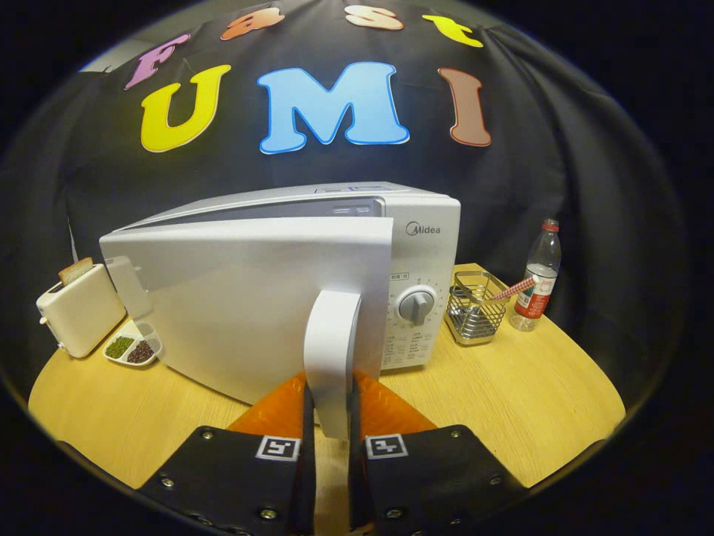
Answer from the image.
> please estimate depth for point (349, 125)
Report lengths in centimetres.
47.7 cm
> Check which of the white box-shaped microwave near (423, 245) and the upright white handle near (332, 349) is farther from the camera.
the white box-shaped microwave
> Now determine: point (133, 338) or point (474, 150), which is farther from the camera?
point (474, 150)
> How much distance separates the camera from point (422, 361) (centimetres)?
28.8 cm
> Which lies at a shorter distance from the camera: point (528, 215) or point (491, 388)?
point (491, 388)
